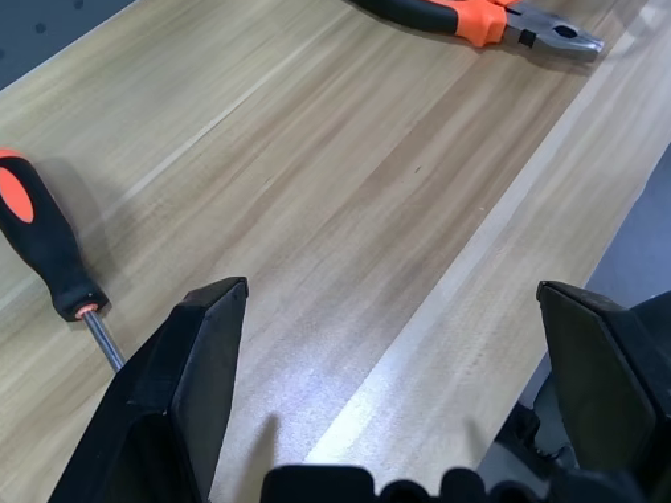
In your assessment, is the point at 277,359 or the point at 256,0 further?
the point at 256,0

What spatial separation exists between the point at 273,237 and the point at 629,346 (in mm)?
164

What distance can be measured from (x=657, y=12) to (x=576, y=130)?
115 mm

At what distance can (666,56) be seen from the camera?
11.19 inches

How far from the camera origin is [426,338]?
0.206 metres

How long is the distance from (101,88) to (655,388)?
276 mm

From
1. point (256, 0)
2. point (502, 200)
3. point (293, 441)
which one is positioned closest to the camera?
point (293, 441)

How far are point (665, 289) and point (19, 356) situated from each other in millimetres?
941

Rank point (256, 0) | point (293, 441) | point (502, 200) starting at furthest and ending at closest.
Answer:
point (256, 0)
point (502, 200)
point (293, 441)

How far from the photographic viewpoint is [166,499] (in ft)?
0.282

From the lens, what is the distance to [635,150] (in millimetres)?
252

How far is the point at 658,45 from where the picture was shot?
0.288 m

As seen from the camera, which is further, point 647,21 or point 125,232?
point 647,21

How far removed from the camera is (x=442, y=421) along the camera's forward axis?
19.0cm

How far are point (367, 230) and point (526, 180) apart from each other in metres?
0.081

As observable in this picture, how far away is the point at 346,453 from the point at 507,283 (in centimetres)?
9.6

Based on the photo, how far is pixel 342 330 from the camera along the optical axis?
208mm

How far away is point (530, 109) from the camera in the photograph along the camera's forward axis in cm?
26.4

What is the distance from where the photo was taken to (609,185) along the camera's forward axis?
0.791 ft

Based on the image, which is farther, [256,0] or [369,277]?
[256,0]

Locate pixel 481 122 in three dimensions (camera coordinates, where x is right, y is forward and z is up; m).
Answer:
(0.073, 0.260, 0.065)

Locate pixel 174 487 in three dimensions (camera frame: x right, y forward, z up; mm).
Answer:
(-27, 87, -40)

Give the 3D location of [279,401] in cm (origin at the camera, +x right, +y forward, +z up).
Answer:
(-2.1, 19.5, -5.6)
